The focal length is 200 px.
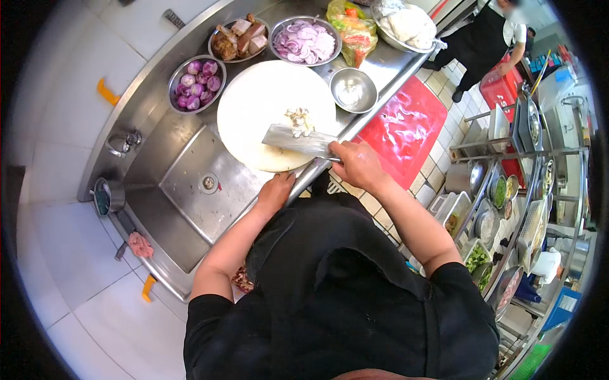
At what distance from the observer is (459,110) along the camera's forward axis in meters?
1.603

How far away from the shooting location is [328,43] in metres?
0.562

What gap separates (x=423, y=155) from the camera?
3.180 ft

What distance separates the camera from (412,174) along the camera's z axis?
95.5 cm

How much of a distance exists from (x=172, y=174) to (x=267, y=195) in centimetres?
77.7

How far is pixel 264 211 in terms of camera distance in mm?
509

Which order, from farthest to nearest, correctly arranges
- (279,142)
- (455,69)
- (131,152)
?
(455,69) > (131,152) > (279,142)

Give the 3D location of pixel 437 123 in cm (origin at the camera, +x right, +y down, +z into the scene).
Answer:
(80.8, -34.2, 96.2)

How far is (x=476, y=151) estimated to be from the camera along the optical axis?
134.8 cm

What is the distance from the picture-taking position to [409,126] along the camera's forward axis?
94.8cm

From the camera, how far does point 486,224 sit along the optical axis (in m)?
0.909

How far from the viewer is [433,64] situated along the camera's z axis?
5.024 ft

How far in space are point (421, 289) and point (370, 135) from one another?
865 millimetres

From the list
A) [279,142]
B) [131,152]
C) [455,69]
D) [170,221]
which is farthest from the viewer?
[455,69]

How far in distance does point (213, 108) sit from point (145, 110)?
332mm

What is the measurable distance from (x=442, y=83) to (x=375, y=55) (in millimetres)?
1589

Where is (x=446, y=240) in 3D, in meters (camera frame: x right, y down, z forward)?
(0.290, 0.125, 0.310)

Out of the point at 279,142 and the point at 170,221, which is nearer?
the point at 279,142

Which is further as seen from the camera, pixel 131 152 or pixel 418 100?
pixel 418 100

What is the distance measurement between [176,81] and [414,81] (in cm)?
125.5

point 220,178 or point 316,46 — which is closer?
point 316,46

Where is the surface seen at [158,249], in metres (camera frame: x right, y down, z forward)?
(-0.630, 0.298, 0.624)

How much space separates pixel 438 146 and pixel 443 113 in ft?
2.614
